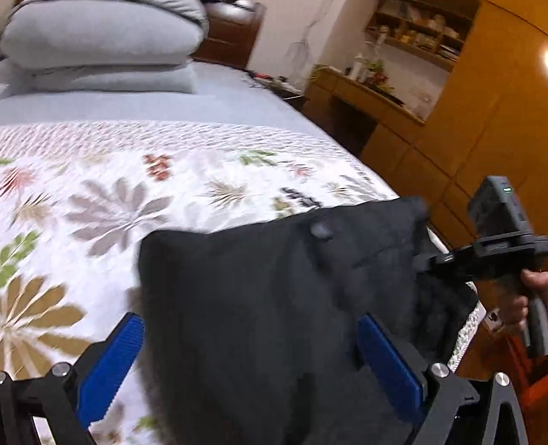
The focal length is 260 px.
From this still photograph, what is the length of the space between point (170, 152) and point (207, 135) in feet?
0.469

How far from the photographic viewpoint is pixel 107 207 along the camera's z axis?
0.321 meters

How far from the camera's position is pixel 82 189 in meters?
0.325

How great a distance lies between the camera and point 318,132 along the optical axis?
101.0 cm

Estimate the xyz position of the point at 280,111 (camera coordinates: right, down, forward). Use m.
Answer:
(0.036, -0.471, 1.046)

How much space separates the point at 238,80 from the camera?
4.397 ft

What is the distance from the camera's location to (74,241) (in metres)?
0.250

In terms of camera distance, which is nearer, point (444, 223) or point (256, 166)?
point (256, 166)

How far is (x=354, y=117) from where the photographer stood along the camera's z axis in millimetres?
1953

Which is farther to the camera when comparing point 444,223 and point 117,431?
point 444,223

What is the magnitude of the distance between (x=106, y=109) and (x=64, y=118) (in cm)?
13.0

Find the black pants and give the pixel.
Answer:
[232,270]

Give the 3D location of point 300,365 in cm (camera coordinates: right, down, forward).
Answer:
(1.7, 8.2, 13.5)

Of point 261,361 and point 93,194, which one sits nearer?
point 261,361

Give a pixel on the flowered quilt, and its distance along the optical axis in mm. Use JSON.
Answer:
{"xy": [36, 219], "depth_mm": 240}

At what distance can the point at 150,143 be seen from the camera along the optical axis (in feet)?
1.641

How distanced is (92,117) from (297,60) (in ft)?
6.642

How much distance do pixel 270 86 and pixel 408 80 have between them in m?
1.333

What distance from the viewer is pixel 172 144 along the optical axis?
525 mm
